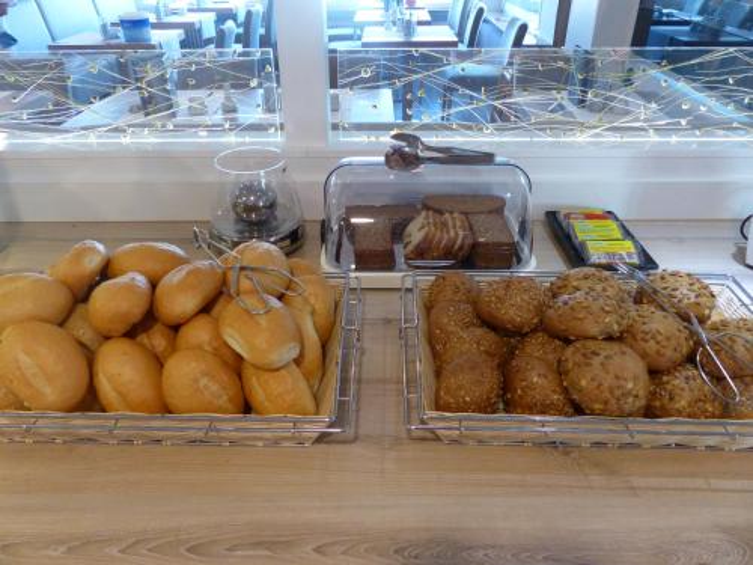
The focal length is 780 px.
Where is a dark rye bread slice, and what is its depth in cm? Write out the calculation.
Position in the image: (464, 204)
Endpoints: (422, 201), (503, 205)
Size in pixels = √((503 − 422)² + (205 − 201)²) = 81 px
Real size ≈ 14.0 cm
Depth = focal length × real size / size in pixels = 780 × 14.0 / 81 = 134.8 cm
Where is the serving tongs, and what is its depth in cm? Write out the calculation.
Position in the image: (244, 271)
Endpoints: (193, 238), (295, 296)
Size in pixels = √((295 − 193)² + (296 − 238)²) = 117 px
Real size ≈ 16.0 cm
Depth = focal length × real size / size in pixels = 780 × 16.0 / 117 = 106.7 cm
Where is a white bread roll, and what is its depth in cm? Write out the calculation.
Position in the image: (309, 348)
Endpoints: (303, 311), (315, 392)
Size in pixels = √((315 − 303)² + (392 − 311)²) = 82 px
Real size ≈ 10.5 cm
Depth = focal length × real size / size in pixels = 780 × 10.5 / 82 = 99.9 cm
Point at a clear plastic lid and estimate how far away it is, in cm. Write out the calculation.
Position in the image: (426, 216)
Endpoints: (326, 216), (529, 216)
Size in pixels = 529 − 326 = 203 px
Real size ≈ 34.7 cm
Depth = focal length × real size / size in pixels = 780 × 34.7 / 203 = 133.3 cm
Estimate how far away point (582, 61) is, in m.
1.496
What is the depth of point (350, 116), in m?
1.488
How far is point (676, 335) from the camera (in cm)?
97.1
